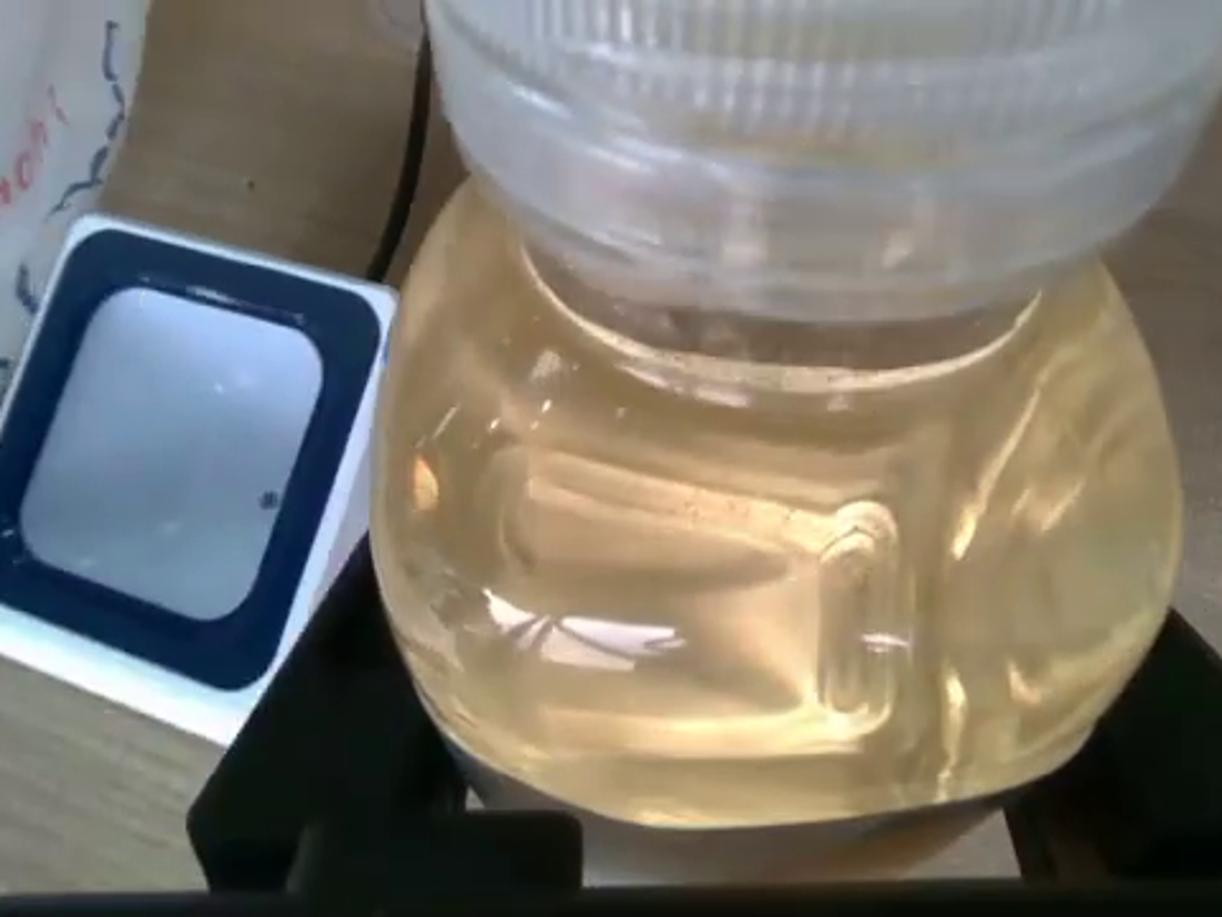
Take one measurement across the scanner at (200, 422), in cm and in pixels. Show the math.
Actual size ≈ 10.4 cm
Opposite edges: (94, 694), (266, 257)
Size in pixels = √((266 - 94)² + (694 - 257)²) = 470 px
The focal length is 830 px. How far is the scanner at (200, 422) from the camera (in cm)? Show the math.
Depth = focal length × actual size / size in pixels = 830 × 10.4 / 470 = 18.4 cm
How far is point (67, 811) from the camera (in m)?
0.225
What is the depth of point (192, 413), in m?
0.189
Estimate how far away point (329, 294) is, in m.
0.188
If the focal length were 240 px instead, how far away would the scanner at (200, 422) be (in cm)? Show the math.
Depth = focal length × actual size / size in pixels = 240 × 10.4 / 470 = 5.3 cm
